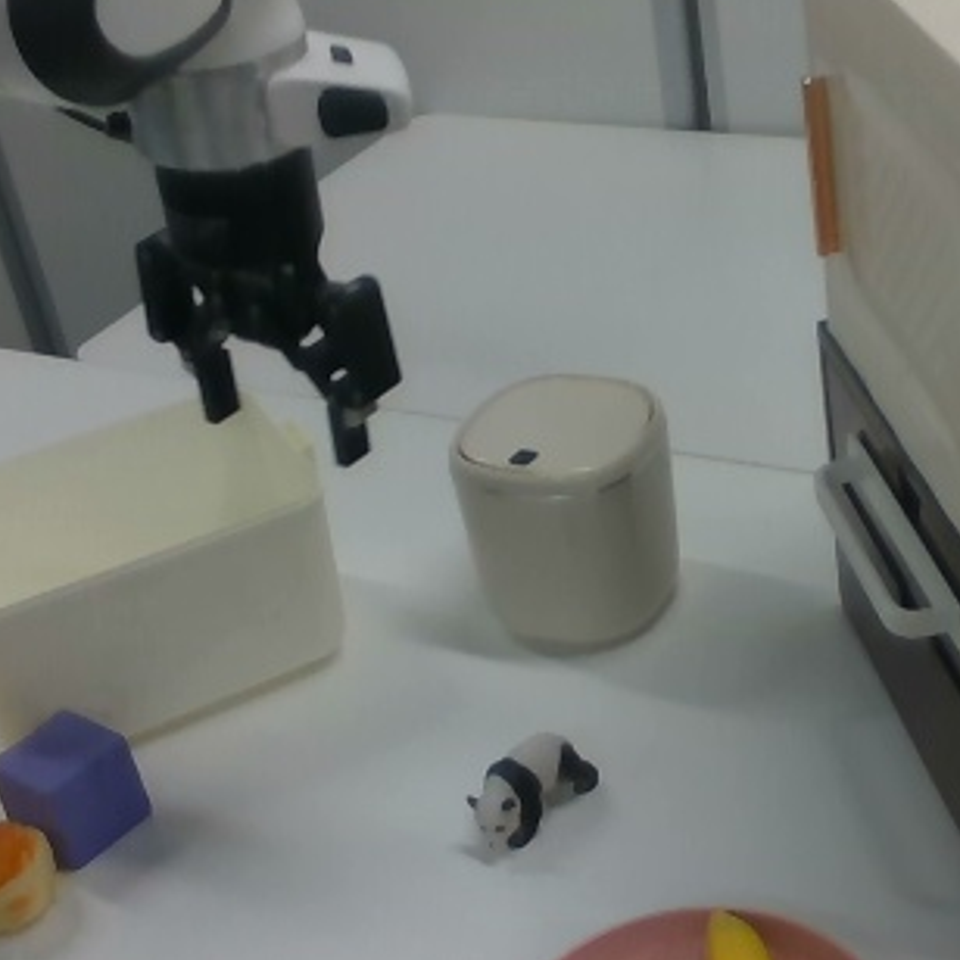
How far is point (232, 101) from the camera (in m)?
0.854
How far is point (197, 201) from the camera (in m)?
0.887
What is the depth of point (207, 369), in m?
1.001
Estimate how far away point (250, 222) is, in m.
0.894
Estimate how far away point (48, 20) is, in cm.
74.4
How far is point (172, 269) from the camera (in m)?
0.975
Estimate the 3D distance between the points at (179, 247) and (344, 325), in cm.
8.8
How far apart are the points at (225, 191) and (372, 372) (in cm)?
11.5
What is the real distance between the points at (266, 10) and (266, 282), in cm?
13.7
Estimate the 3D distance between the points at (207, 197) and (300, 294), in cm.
6.6
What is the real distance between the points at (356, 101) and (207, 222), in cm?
9.2
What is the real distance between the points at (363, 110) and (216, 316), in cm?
14.2
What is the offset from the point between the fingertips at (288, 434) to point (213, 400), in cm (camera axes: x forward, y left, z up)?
0.9, 4.2, 1.9
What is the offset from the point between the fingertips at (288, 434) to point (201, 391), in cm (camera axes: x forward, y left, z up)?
0.3, 4.7, 2.3
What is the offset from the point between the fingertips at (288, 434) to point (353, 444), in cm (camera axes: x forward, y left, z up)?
-3.8, -4.0, -0.7
